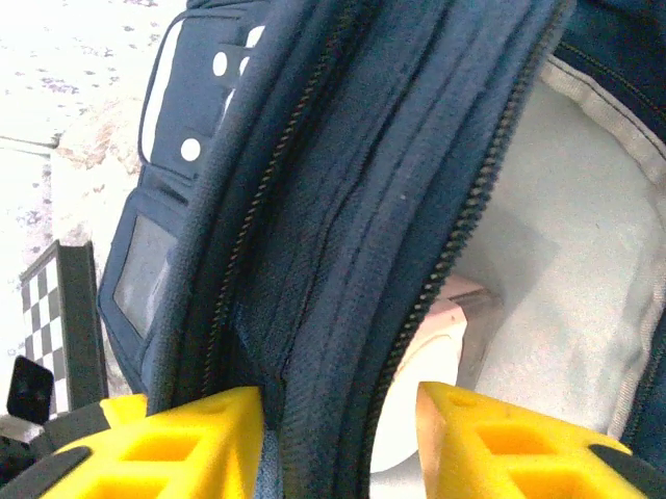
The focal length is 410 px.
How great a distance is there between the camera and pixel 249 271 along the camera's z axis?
86 mm

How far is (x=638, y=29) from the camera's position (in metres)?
0.17

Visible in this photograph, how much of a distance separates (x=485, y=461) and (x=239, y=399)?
0.154 ft

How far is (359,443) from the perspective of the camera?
0.08 metres

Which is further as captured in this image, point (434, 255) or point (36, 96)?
point (36, 96)

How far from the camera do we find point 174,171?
0.956 ft

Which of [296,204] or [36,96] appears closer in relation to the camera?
[296,204]

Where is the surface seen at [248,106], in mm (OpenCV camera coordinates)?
(-15, -25, 72)

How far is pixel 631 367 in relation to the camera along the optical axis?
0.581ft

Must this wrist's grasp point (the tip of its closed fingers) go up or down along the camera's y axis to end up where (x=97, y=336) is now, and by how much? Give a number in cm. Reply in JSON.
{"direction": "down", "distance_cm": 7.8}

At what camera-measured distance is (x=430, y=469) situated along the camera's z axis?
0.08 meters

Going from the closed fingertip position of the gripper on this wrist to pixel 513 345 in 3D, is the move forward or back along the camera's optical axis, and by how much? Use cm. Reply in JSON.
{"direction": "forward", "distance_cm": 11.5}

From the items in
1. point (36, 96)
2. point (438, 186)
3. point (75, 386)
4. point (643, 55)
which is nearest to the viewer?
point (438, 186)

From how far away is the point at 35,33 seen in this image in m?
0.47

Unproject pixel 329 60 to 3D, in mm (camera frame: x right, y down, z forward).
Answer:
(-1, -36, 76)

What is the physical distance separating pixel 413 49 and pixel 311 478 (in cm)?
7.9

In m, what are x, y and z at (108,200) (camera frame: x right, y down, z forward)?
(-0.298, -0.066, 0.533)

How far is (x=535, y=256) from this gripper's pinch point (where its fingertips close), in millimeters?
152

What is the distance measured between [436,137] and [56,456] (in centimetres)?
7.9

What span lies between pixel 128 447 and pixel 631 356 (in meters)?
0.20

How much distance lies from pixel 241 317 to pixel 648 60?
0.20 m

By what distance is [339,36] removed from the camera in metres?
0.07

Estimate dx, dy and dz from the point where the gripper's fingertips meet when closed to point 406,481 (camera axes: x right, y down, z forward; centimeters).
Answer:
(4.2, 10.4, 14.9)

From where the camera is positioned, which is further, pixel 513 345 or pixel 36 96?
pixel 36 96

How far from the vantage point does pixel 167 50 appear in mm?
315

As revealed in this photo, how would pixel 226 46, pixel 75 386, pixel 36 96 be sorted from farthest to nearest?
pixel 36 96, pixel 75 386, pixel 226 46

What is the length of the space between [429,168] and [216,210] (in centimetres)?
3.9
